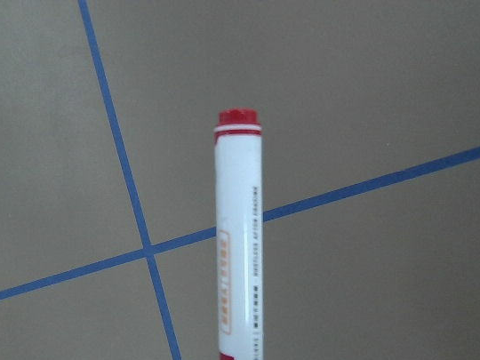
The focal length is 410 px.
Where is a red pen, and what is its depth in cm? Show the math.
Position in the image: (239, 267)
Opposite edges: (217, 267), (262, 267)
Size in the image = 262 - 217 = 45 px
Real size ≈ 1.4 cm
Depth = focal length × real size / size in the image = 410 × 1.4 / 45 = 12.8 cm
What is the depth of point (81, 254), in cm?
48.3
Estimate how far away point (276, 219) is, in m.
0.42
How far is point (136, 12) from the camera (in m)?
0.46
